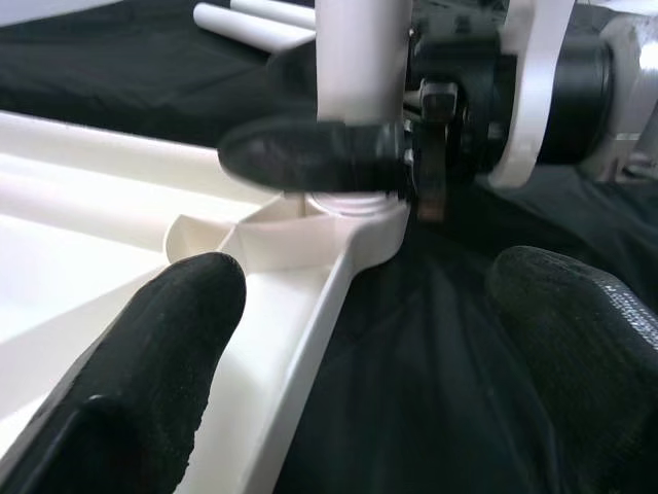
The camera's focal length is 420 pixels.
I need to know: is the spot at pixel (285, 447) over 70 millimetres from the camera? Reply YES or NO. YES
Determine whether the spot at pixel (529, 120) is located at a distance greater than 100 millimetres from the camera. Reply YES or NO. YES
From where this photo was taken, how far away is the spot at pixel (430, 131)? Reply in plain English. It's about 148 millimetres away.
Could you estimate how far the spot at pixel (616, 27) is from the camera? Reply in plain English. That's 140 millimetres.
Camera-to-spot at pixel (170, 310) range? Reply in plain English. Somewhere near 70 millimetres.
what is distance between the spot at pixel (614, 111) and the spot at pixel (170, 310)
Reply in plain English. That's roughly 151 millimetres.
What's the extra depth of the spot at pixel (414, 331) beyond the spot at pixel (614, 111)? Reply in plain English. My estimate is 57 millimetres.
